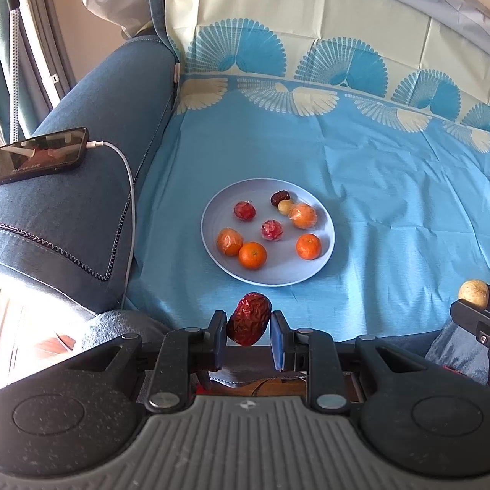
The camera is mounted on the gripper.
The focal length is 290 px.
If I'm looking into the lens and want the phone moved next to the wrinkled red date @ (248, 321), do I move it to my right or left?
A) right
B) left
B
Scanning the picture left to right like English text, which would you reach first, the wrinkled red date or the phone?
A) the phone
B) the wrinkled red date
A
